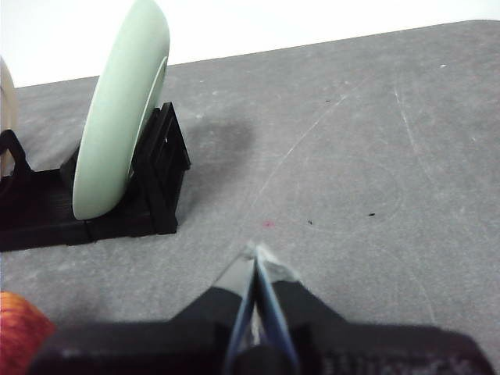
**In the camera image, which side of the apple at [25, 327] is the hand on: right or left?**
right

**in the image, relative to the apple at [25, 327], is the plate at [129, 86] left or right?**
right

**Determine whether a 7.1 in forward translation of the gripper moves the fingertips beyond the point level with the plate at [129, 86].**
Yes

